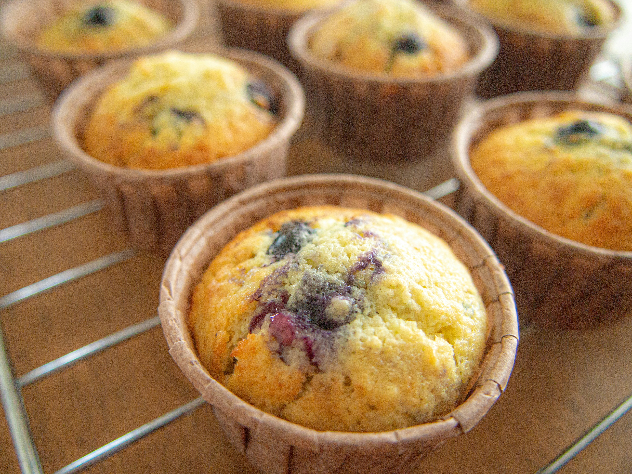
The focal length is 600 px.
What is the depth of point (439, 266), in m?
0.124
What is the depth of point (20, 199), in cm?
20.1
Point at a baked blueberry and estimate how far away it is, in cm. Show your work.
Location: (290, 239)
Opposite edges: (268, 254), (308, 225)
Span in the image = sqrt((308 - 268)**2 + (254 - 225)**2) = 49 px
Real span ~ 1.1 cm
Depth = focal length * real span / span in the image = 600 * 1.1 / 49 = 13.5 cm
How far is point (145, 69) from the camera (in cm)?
17.4
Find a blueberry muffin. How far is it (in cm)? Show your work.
Location: (340, 319)
Opposite edges: (191, 299), (485, 339)
Span in the image = sqrt((485 - 191)**2 + (339 - 299)**2) = 297 px
Real span ~ 5.7 cm
Depth = focal length * real span / span in the image = 600 * 5.7 / 297 = 11.5 cm
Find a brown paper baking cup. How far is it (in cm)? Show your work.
Location: (176, 187)
Opposite edges: (88, 176), (297, 128)
Span in the image = sqrt((297 - 88)**2 + (176 - 128)**2) = 214 px
Real span ~ 5.6 cm
Depth = focal length * real span / span in the image = 600 * 5.6 / 214 = 15.7 cm
